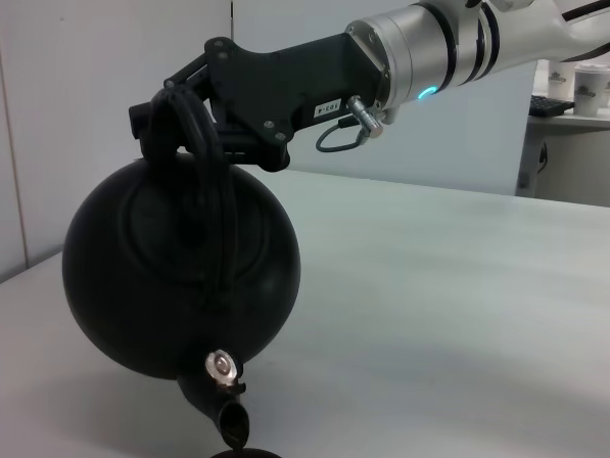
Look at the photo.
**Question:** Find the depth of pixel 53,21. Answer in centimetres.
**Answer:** Approx. 54.9 centimetres

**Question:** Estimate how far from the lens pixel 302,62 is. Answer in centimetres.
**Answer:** Approx. 35.1 centimetres

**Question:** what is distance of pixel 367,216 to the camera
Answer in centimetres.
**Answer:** Approx. 71.8 centimetres

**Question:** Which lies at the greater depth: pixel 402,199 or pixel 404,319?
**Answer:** Pixel 402,199

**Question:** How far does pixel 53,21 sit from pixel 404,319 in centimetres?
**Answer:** Approx. 39.6 centimetres

